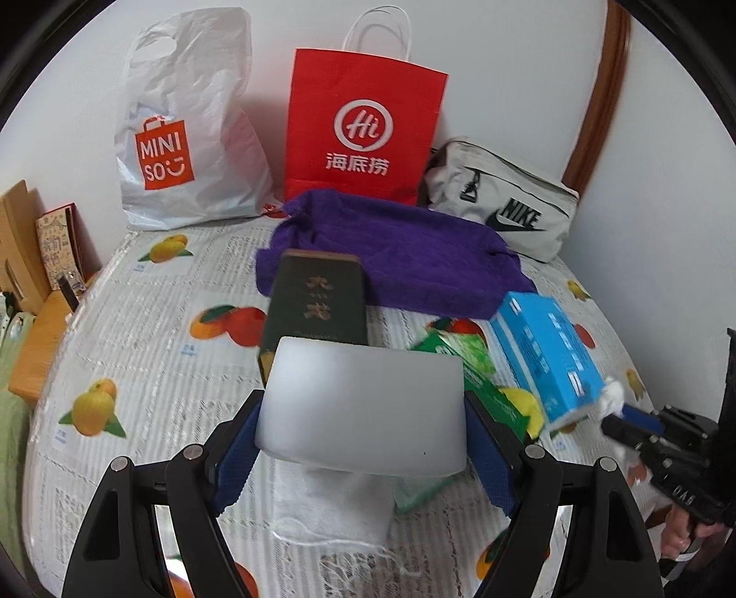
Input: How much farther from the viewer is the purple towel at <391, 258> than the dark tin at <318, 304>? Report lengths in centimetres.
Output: 16
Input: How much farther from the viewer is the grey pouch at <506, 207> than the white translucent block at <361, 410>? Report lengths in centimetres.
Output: 34
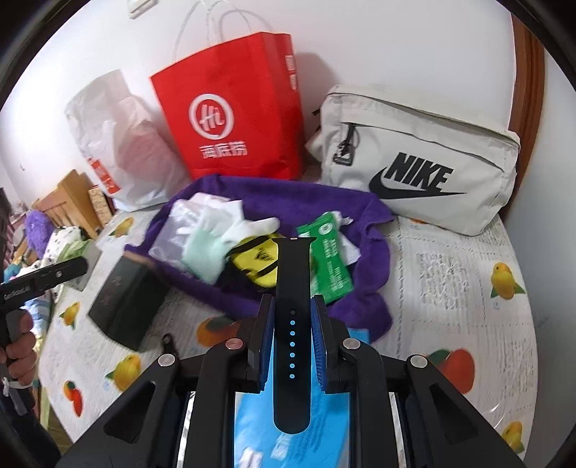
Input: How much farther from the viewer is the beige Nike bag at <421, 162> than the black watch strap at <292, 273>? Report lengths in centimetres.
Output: 11
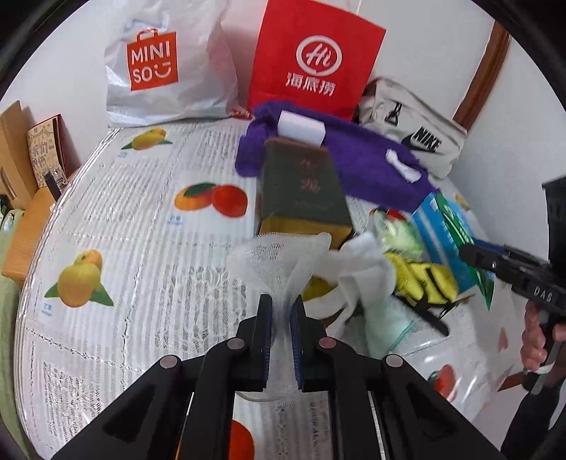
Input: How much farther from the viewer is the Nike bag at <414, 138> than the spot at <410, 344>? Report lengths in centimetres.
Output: 21
